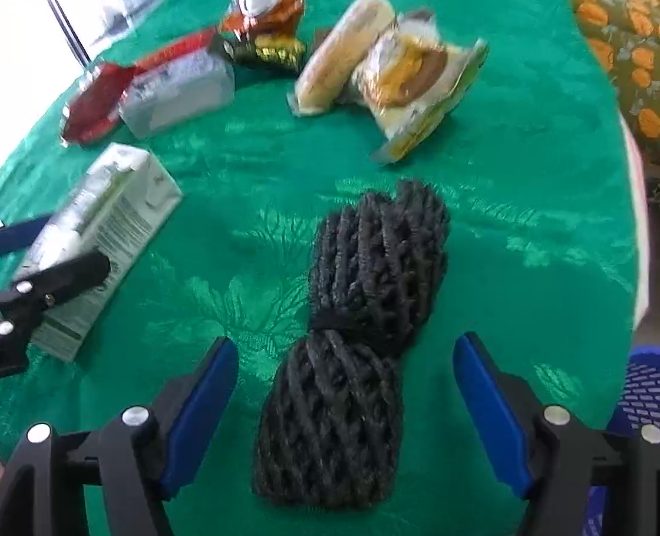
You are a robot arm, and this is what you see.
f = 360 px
> What's the z-distance of the spot at pixel (590, 362) from the camera?
11.5 cm.
> Estimate the camera's range to the spot at pixel (266, 310).
15.6 cm.
> Based on this photo, what's the distance between the spot at pixel (266, 310) and the spot at pixel (552, 452)?
12.4 cm.
> Estimate the camera's range to the spot at pixel (541, 272).
13.9 cm.
> How much distance lies between the spot at pixel (616, 146) and the spot at pixel (603, 195), point to point?
5.0 cm.
